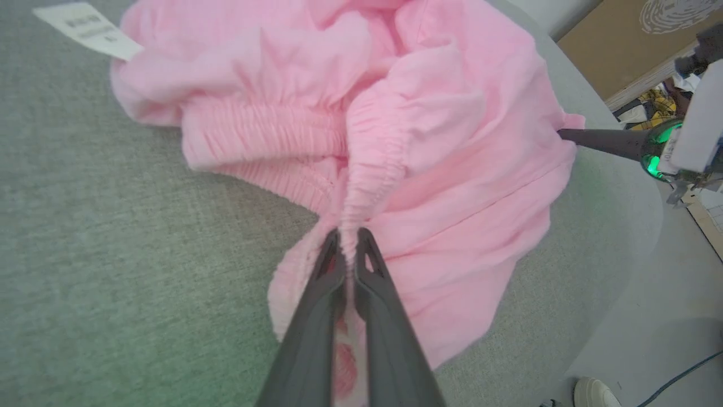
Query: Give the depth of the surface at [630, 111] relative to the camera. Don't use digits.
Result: one hundred fifteen centimetres
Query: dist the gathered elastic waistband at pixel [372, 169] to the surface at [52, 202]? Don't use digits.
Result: eleven centimetres
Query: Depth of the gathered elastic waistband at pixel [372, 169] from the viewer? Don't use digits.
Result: ten centimetres
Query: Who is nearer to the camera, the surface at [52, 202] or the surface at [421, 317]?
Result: the surface at [52, 202]
